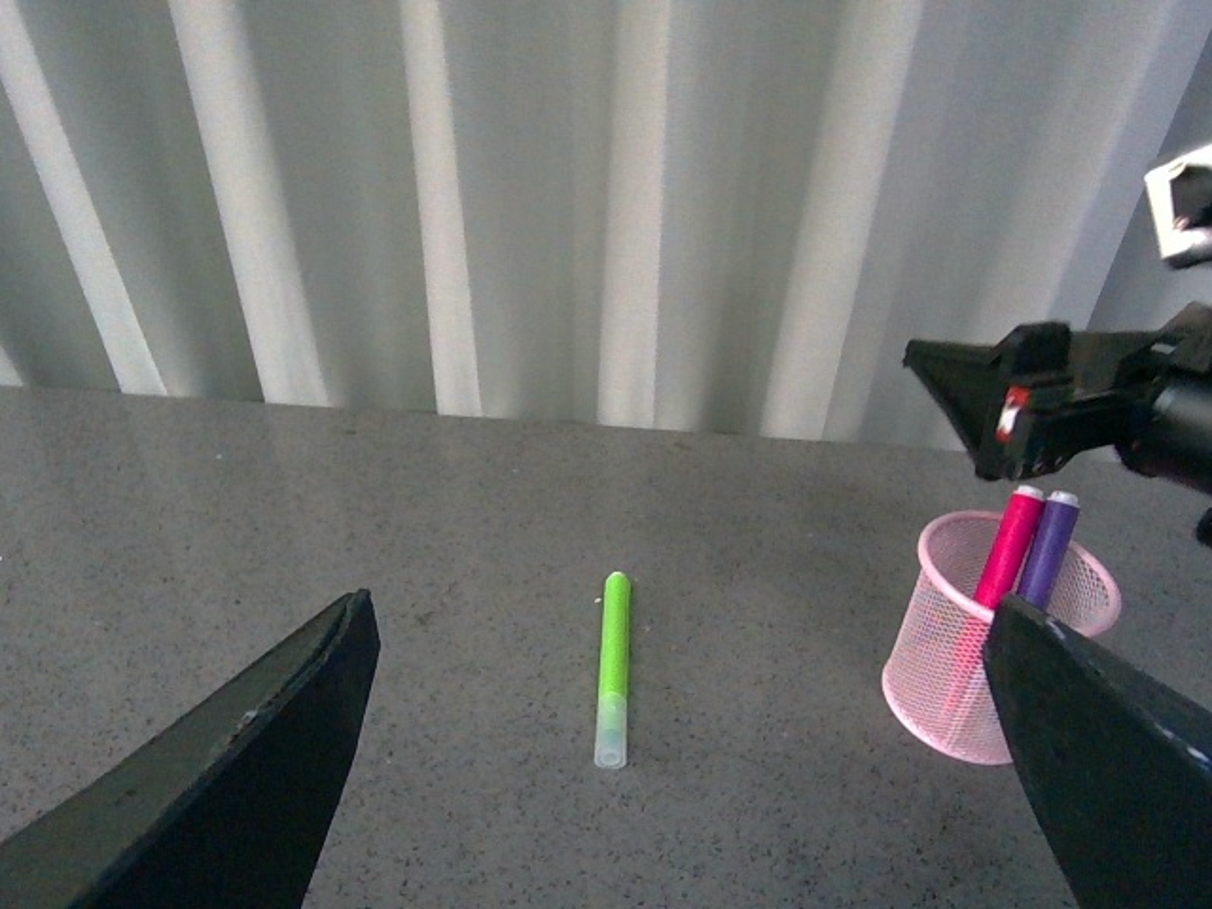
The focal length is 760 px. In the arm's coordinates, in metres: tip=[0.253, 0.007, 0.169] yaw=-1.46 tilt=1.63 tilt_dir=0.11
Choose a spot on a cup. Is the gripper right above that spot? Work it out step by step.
Cup: pixel (957, 654)
Going straight down, the gripper lands: below the picture
Error right in the picture ≈ 0.166 m
Error up in the picture ≈ 0.199 m
Picture right, in the arm's axes = (cos(yaw), sin(yaw)) = (cos(-1.46), sin(-1.46)) = (0.111, -0.994)
Picture up, in the arm's axes = (-sin(yaw), cos(yaw)) = (0.994, 0.111)
Move = error right × picture right + error up × picture up = 0.166 × (0.111, -0.994) + 0.199 × (0.994, 0.111) = (0.216, -0.143) m
New position = tip + move = (0.253, 0.007) + (0.216, -0.143) = (0.469, -0.136) m
Length of the move = √(0.216² + (-0.143)²) = 0.259 m
Lined up (within 0.02 m)? 0.259 ≥ 0.02, so no
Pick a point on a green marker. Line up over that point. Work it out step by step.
Green marker: pixel (614, 665)
Going straight down, the gripper lands: below the picture
Error right in the picture ≈ 0.004 m
Error up in the picture ≈ 0.243 m
Picture right, in the arm's axes = (cos(yaw), sin(yaw)) = (cos(-1.46), sin(-1.46)) = (0.111, -0.994)
Picture up, in the arm's axes = (-sin(yaw), cos(yaw)) = (0.994, 0.111)
Move = error right × picture right + error up × picture up = 0.004 × (0.111, -0.994) + 0.243 × (0.994, 0.111) = (0.242, 0.023) m
New position = tip + move = (0.253, 0.007) + (0.242, 0.023) = (0.495, 0.030) m
Length of the move = √(0.242² + 0.023²) = 0.243 m
Lined up to begin with (within 0.02 m)? 0.243 ≥ 0.02, so no
